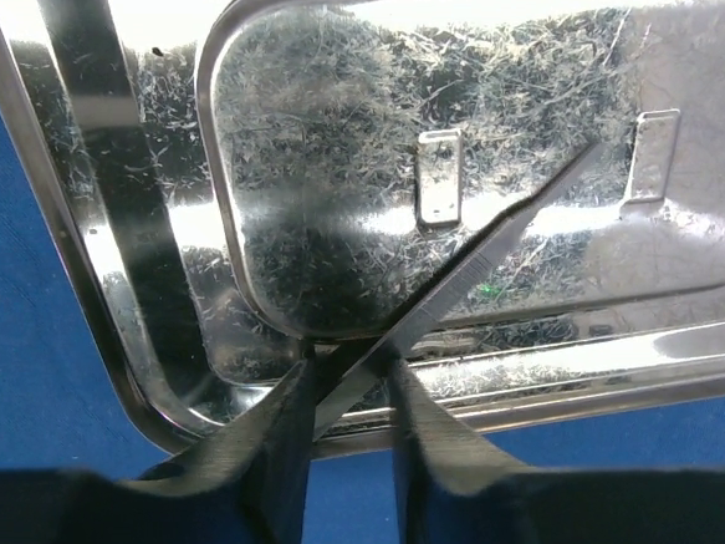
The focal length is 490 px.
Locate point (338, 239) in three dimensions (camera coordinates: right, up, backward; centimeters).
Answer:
(-0.6, 0.9, -13.0)

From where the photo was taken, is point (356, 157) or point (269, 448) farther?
point (356, 157)

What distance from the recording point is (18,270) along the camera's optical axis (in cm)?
12.7

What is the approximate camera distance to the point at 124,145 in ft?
0.379

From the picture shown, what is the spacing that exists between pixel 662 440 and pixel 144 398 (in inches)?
7.23

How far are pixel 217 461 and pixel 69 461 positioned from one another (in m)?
0.109

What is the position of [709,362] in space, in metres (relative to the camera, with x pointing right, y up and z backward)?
(0.121, -0.032, -0.162)

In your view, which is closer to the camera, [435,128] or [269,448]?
[269,448]

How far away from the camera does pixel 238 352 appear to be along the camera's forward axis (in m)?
0.143

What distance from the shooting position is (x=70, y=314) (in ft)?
0.439

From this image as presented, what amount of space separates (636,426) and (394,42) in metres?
0.157

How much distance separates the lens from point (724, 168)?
0.132m

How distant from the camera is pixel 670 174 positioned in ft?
0.432

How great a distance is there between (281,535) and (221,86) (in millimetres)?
95

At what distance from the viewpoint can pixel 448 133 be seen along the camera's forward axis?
4.75 inches

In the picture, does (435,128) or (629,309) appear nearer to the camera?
(435,128)

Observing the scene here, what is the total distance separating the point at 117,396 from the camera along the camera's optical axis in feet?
0.443
